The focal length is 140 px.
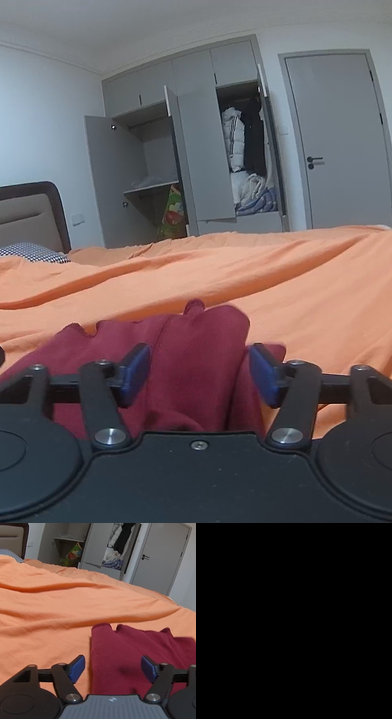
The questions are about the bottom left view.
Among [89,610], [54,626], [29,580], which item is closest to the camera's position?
[54,626]

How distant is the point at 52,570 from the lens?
135.3cm

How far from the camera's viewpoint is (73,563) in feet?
8.982

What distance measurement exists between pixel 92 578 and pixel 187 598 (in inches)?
85.46

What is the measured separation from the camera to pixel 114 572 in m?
2.609

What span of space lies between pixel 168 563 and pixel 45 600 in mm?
2733

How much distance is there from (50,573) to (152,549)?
7.899 feet

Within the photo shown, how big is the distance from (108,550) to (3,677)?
278.0 centimetres

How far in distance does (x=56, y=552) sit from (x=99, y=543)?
1132 mm

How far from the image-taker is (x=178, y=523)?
1868mm

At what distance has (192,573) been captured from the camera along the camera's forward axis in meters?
2.253

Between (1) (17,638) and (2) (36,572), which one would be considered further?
(2) (36,572)

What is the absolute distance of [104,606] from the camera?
0.447 m

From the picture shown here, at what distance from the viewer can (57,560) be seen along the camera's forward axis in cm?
305.9

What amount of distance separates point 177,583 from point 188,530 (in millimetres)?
1251

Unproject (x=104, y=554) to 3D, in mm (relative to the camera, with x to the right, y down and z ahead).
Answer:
(103, -1319, 2476)

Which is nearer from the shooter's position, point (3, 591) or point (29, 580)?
point (3, 591)

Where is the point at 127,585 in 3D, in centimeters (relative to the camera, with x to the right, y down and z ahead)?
(30.8, -38.5, 142.0)

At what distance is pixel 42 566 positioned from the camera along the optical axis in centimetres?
145.9

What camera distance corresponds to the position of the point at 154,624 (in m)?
0.457

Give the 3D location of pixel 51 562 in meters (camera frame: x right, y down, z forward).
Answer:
(-1.114, -1.345, 2.831)

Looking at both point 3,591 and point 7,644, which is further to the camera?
point 3,591

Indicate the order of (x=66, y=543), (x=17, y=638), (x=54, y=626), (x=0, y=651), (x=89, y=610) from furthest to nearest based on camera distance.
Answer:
(x=66, y=543) → (x=89, y=610) → (x=54, y=626) → (x=17, y=638) → (x=0, y=651)
